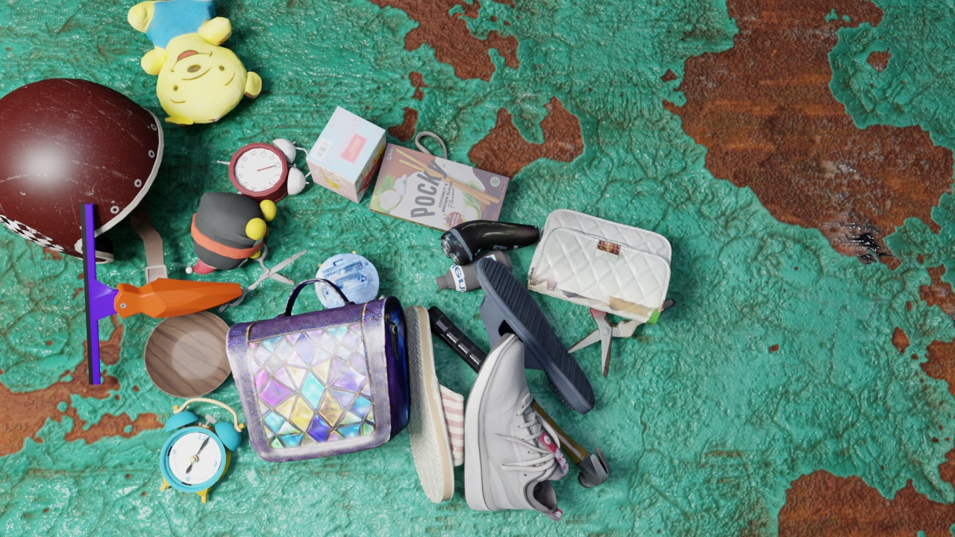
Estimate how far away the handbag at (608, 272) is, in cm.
98.5
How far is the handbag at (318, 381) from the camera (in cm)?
88.2
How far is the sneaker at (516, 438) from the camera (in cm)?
86.4
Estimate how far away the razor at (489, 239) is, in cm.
96.9
